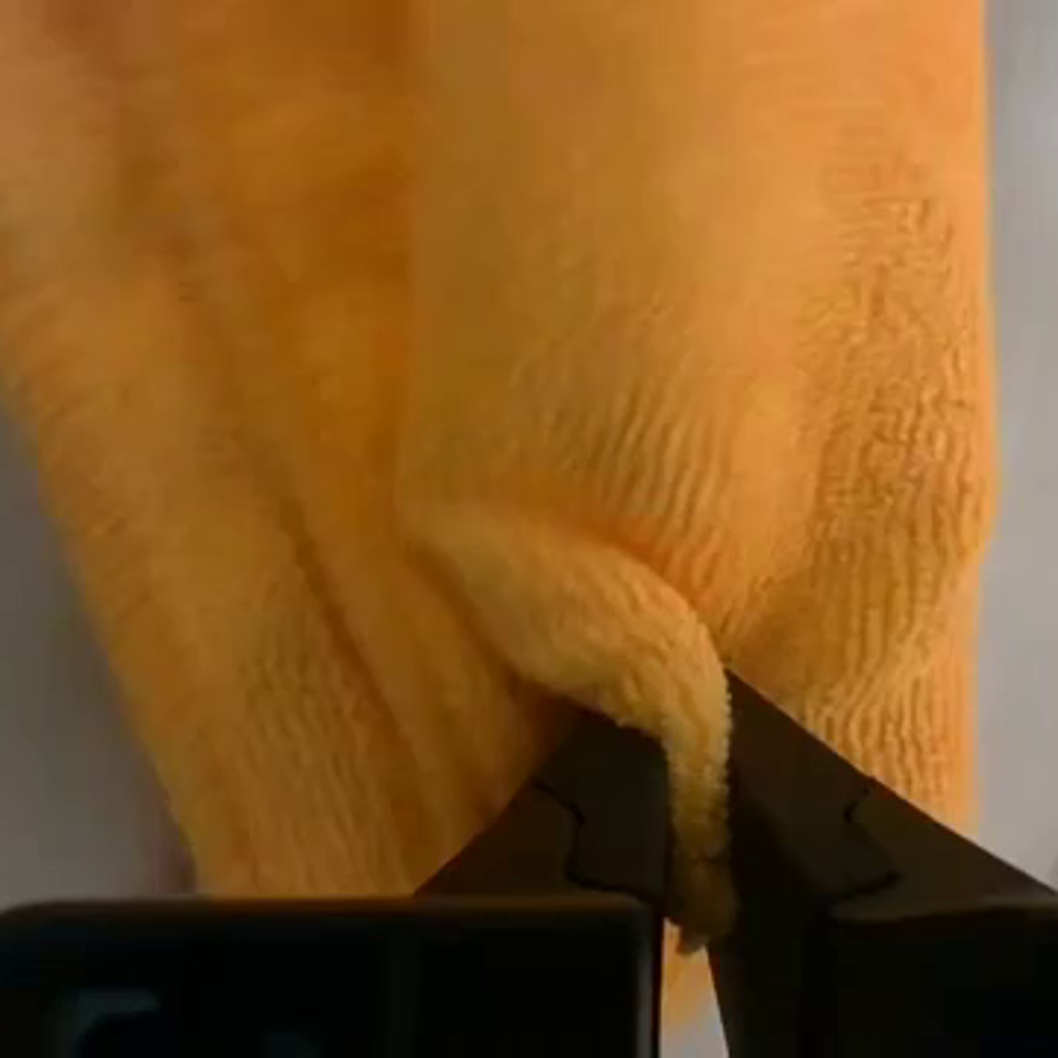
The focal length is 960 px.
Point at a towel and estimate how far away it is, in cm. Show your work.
Pixel: (633, 354)
Edge pixels: (42, 471), (994, 471)
Size in the image = 994 - 42 = 952 px
Physical size: about 9.5 cm
Depth = focal length * physical size / size in the image = 960 * 9.5 / 952 = 9.6 cm
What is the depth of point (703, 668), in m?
0.089
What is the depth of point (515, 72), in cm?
8.9
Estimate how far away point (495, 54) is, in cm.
9.0
